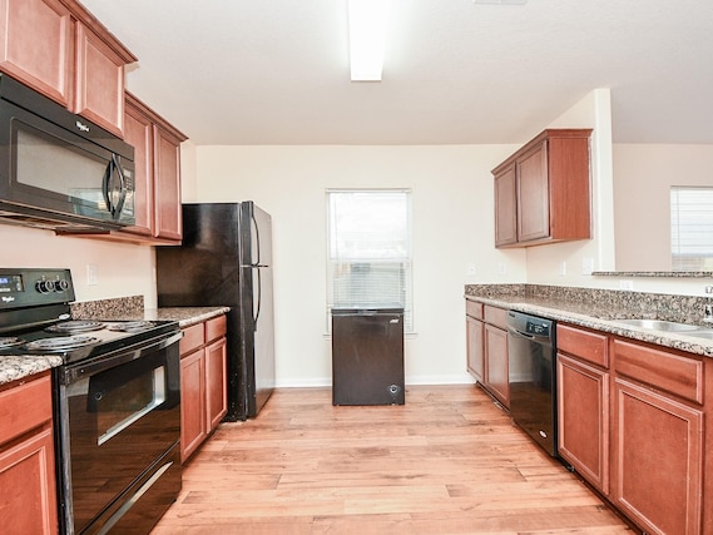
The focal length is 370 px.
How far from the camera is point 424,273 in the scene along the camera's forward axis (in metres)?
3.78

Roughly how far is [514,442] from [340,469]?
1186mm

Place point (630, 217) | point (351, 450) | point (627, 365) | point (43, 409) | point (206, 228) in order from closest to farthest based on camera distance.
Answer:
point (43, 409) < point (627, 365) < point (351, 450) < point (206, 228) < point (630, 217)

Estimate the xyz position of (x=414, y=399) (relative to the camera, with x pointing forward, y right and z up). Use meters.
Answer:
(3.34, 0.52, -1.17)

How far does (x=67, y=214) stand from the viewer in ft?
5.04

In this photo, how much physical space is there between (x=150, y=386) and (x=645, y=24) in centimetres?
307

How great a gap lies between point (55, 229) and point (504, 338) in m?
2.92

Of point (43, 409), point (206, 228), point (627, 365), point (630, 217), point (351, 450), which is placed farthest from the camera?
point (630, 217)

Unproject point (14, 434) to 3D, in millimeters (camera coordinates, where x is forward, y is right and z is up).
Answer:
(1073, -968, -472)

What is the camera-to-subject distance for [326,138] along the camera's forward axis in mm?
3576

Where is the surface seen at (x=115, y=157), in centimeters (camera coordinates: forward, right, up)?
(183, -116, 53)

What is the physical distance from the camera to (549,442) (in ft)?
7.21

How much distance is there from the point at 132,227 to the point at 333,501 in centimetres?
187

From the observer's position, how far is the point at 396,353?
125 inches

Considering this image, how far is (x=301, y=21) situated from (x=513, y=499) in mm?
2663

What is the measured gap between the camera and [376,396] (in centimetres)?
318

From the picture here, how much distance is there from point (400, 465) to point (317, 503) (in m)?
0.57

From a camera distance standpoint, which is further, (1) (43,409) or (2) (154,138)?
(2) (154,138)

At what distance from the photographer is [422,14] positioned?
1855 millimetres

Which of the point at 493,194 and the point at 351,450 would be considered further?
the point at 493,194

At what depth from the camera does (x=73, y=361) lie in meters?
1.26

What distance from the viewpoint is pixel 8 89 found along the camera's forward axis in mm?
1251
